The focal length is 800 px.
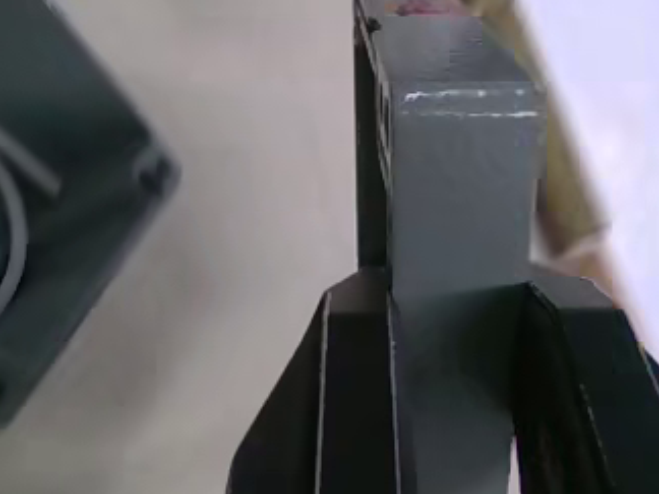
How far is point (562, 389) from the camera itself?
7.2 centimetres

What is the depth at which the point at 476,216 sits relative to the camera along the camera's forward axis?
84mm

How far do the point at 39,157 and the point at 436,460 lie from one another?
0.109m

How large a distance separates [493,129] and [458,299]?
0.062ft

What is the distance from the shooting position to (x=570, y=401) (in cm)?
6.9

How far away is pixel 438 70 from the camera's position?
85mm

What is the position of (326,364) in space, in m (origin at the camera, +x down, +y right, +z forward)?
(0.011, 0.000, 0.075)

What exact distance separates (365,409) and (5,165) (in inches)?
4.68

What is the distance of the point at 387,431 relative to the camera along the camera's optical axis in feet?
0.219

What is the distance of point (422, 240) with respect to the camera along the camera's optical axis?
0.278 ft

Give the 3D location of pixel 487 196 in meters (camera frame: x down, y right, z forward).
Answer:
(-0.005, 0.016, 0.083)

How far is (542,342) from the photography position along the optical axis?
0.260ft

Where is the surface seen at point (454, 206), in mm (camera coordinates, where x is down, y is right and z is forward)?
(-4, 13, 83)

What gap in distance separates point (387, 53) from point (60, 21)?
83mm

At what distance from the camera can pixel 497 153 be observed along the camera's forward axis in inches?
3.19

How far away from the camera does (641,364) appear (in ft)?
0.233
